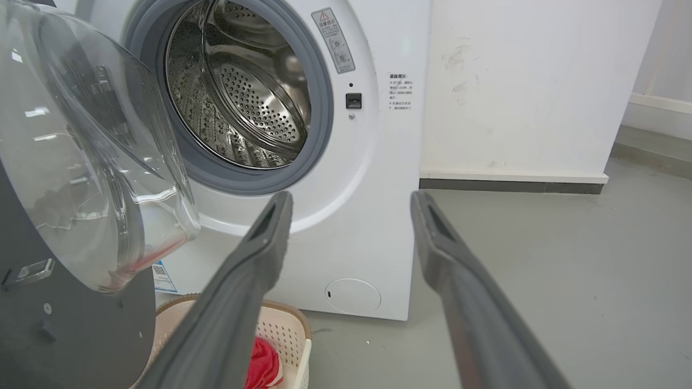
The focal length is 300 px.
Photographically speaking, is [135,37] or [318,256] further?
[318,256]

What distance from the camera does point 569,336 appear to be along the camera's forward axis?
0.62m

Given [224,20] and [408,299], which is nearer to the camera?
[408,299]

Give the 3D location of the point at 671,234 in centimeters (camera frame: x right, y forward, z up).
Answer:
(94.7, 84.1, -11.8)

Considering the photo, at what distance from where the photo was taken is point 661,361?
553 mm

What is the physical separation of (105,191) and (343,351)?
0.54 metres

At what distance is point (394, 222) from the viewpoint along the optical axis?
50.6cm

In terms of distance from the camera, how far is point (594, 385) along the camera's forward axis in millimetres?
536

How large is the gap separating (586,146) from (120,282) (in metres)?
1.23

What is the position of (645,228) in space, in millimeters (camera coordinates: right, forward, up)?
(893, 870, -104)

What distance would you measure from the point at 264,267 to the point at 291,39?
1.266ft

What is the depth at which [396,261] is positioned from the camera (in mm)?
553

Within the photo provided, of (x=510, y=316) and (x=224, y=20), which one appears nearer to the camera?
(x=510, y=316)

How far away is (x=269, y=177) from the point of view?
0.52 m

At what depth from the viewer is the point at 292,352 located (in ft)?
1.85

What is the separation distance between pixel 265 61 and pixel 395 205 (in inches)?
22.27

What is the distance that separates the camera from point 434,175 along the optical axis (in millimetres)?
1085

